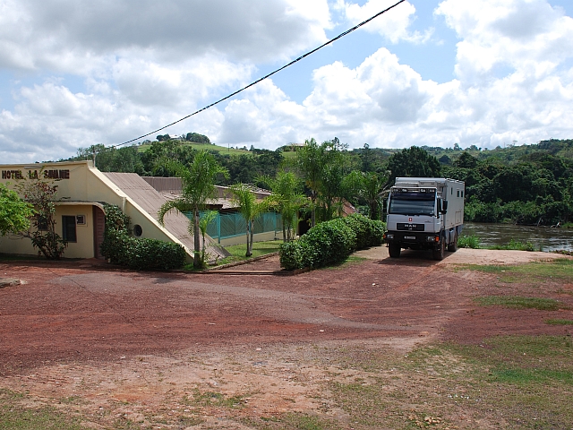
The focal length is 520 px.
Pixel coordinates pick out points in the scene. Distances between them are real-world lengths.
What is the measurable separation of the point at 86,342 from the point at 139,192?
1379 centimetres

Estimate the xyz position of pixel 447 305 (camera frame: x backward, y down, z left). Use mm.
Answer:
(-12476, 2145, -3827)

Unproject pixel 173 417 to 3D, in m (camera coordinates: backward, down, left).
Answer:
(-5.41, 2.12, 1.19)

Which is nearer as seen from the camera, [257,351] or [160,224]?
[257,351]

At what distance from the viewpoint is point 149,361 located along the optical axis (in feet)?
25.1

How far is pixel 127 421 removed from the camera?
5.28 meters

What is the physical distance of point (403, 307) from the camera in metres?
12.2

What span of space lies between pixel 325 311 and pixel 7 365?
658 cm

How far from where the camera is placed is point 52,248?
2106 cm

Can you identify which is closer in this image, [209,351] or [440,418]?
[440,418]

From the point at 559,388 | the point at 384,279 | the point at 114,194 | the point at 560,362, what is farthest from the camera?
the point at 114,194

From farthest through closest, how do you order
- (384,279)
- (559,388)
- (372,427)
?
(384,279) > (559,388) > (372,427)

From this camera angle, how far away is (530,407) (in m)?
5.80

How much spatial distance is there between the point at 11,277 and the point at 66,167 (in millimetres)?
6216

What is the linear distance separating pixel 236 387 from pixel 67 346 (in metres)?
3.64

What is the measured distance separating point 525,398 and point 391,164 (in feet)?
208

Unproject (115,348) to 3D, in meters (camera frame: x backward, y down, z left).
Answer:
(-8.40, 2.18, 2.78)

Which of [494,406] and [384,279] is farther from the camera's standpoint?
[384,279]

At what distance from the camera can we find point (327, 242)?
19.1m

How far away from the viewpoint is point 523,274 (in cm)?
1671

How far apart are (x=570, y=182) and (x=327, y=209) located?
49.4 meters

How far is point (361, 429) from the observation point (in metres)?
5.20

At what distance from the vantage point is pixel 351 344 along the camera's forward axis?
8.79m
